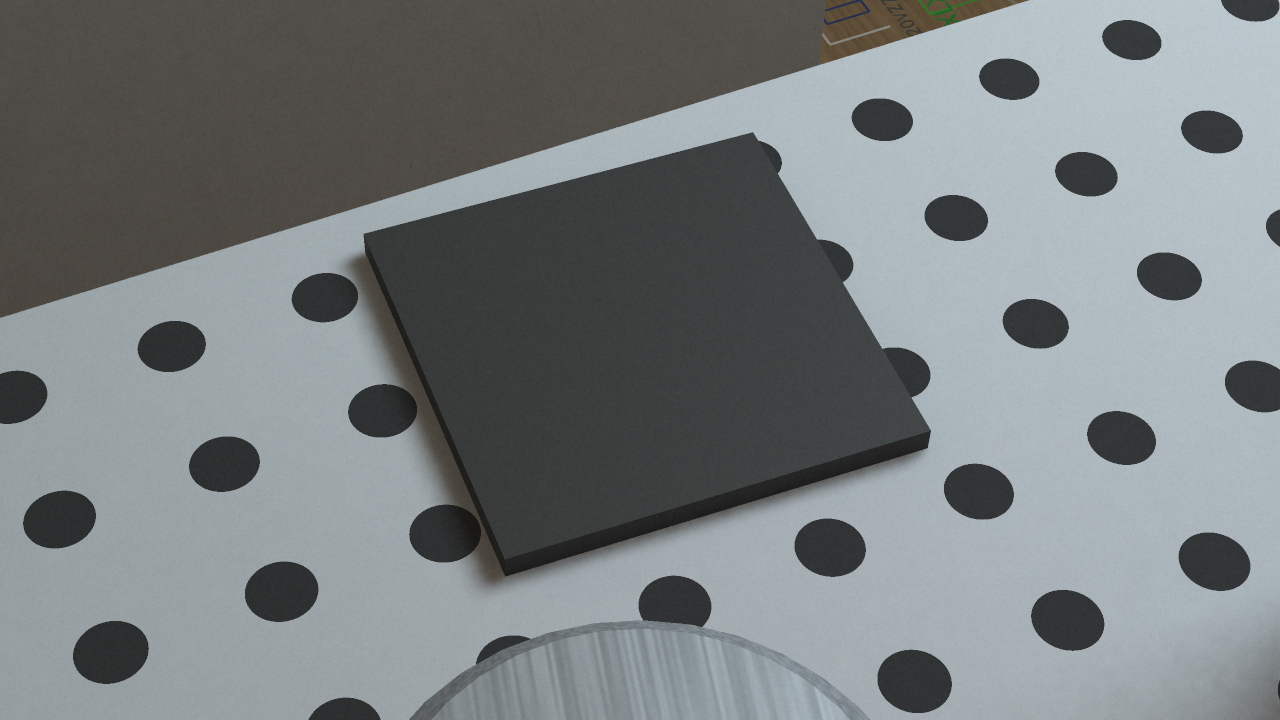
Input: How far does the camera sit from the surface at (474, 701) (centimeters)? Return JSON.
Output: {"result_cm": 30.7}
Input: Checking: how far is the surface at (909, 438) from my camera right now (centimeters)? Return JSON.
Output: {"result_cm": 47.0}
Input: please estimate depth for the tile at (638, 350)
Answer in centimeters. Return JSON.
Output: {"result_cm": 48.3}
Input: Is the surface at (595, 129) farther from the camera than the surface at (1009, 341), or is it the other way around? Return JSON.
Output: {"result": "surface at (595, 129)"}
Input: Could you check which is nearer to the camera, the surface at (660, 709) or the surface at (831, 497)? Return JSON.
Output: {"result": "surface at (660, 709)"}
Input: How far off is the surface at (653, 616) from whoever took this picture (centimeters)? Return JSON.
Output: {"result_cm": 44.8}
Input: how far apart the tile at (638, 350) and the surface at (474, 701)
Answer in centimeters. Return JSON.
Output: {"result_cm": 18.3}
